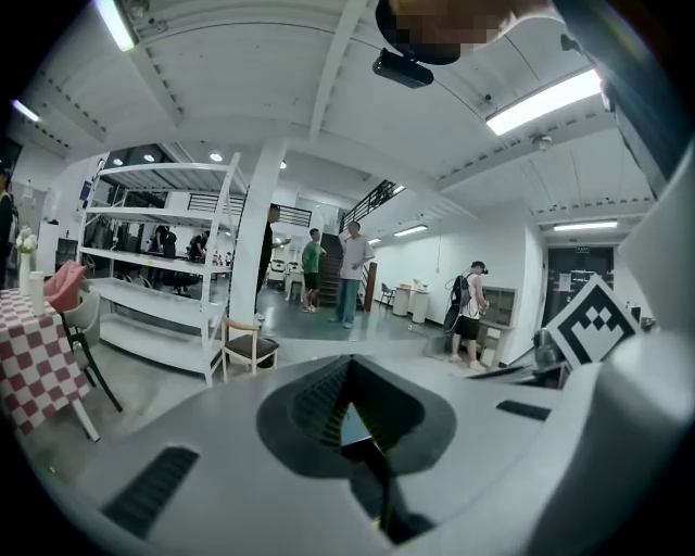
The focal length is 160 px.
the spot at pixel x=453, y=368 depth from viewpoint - 6.4ft
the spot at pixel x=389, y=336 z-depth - 7.9ft
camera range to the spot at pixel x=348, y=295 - 8.5ft
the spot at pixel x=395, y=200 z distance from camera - 10.6ft
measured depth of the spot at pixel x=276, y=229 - 19.6ft
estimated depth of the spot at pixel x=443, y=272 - 11.1ft
